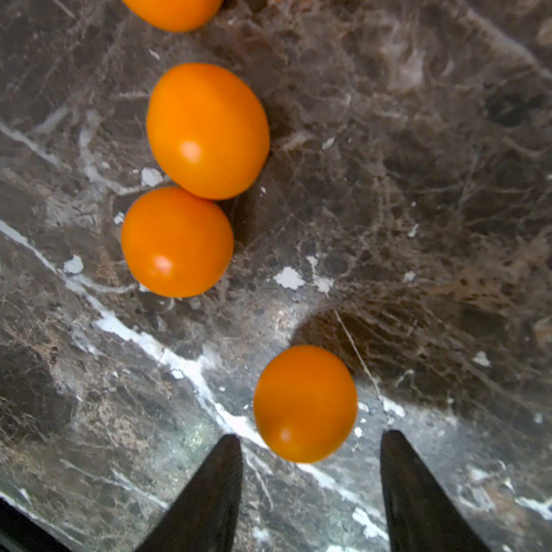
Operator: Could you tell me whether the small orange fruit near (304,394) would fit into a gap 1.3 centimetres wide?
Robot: No.
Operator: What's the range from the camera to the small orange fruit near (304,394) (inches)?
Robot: 3.5
